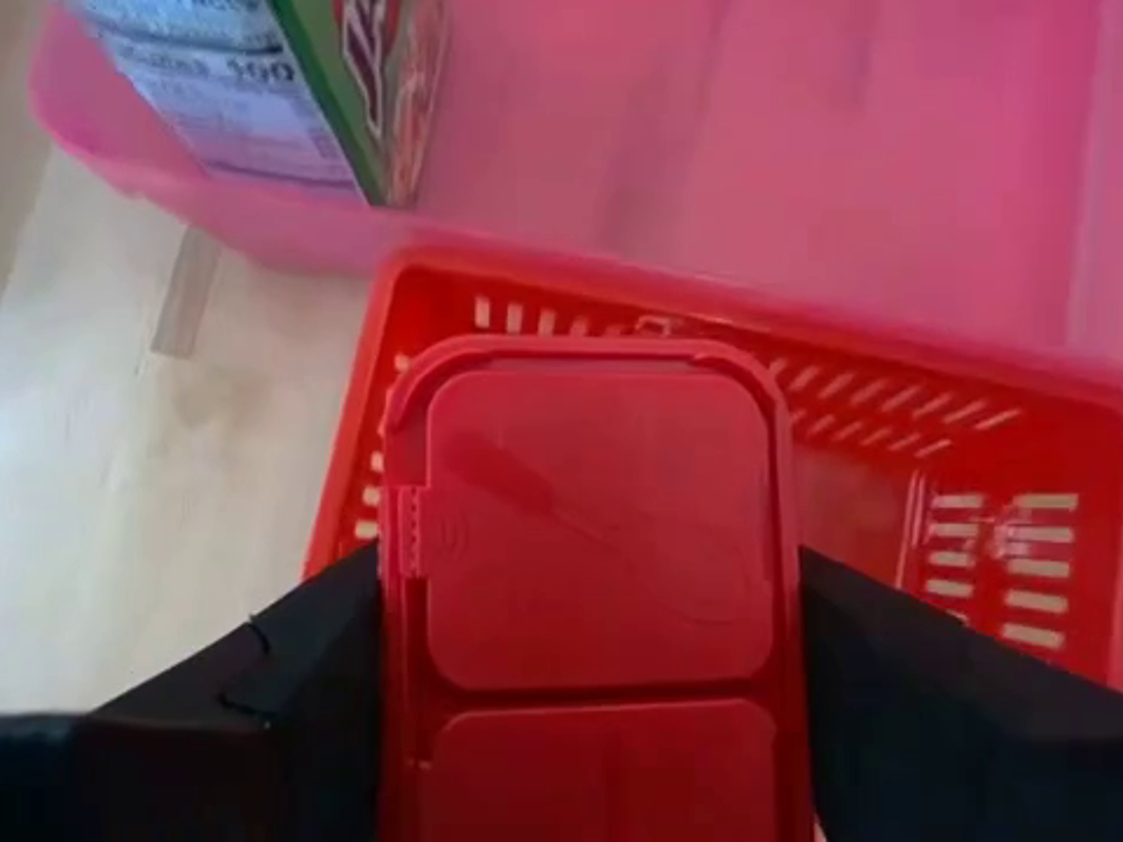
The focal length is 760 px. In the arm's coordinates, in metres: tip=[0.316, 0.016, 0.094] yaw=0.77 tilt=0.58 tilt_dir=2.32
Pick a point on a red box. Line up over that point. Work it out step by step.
Red box: pixel (590, 536)
Where the gripper would land: (584, 560)
Error right in the picture ≈ -0.002 m
Error up in the picture ≈ 0.001 m
Picture right, in the arm's axes = (cos(yaw), sin(yaw)) = (cos(0.77), sin(0.77)) = (0.718, 0.696)
Picture up, in the arm's axes = (-sin(yaw), cos(yaw)) = (-0.696, 0.718)
Move = error right × picture right + error up × picture up = -0.002 × (0.718, 0.696) + 0.001 × (-0.696, 0.718) = (-0.002, -0.001) m
Goal = tip + move = (0.316, 0.016) + (-0.002, -0.001) = (0.314, 0.015) m
Distance to move = √((-0.002)² + (-0.001)²) = 0.002 m
Lined up already (within 0.02 m)? 0.002 < 0.02, so yes
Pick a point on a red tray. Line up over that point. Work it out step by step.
Red tray: pixel (976, 504)
Where the gripper would land: (584, 560)
Error right in the picture ≈ 0.095 m
Error up in the picture ≈ 0.016 m
Picture right, in the arm's axes = (cos(yaw), sin(yaw)) = (cos(0.77), sin(0.77)) = (0.718, 0.696)
Picture up, in the arm's axes = (-sin(yaw), cos(yaw)) = (-0.696, 0.718)
Move = error right × picture right + error up × picture up = 0.095 × (0.718, 0.696) + 0.016 × (-0.696, 0.718) = (0.057, 0.078) m
Goal = tip + move = (0.316, 0.016) + (0.057, 0.078) = (0.373, 0.094) m
Distance to move = √(0.057² + 0.078²) = 0.097 m
Lined up already (within 0.02 m)? 0.097 ≥ 0.02, so no
